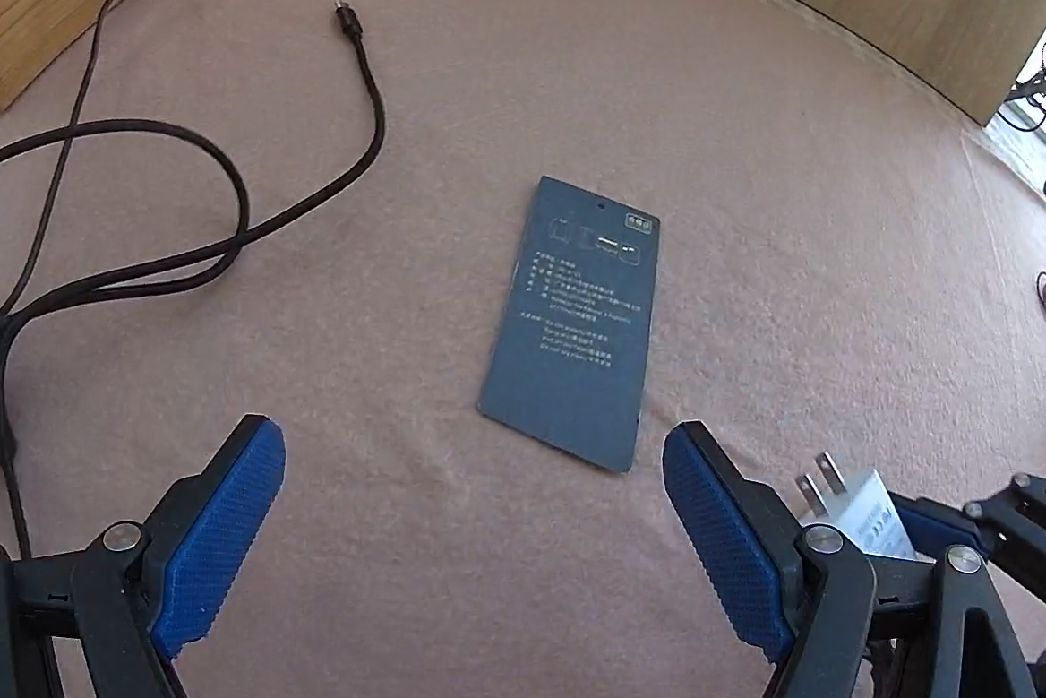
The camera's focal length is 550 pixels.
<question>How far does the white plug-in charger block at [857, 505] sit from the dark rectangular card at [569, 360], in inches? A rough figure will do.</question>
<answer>4 inches</answer>
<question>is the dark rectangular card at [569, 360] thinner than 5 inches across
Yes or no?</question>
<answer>Yes</answer>
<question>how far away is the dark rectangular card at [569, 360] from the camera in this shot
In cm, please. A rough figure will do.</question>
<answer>17 centimeters</answer>
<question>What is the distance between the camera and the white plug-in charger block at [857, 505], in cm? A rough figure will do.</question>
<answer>13 centimeters</answer>
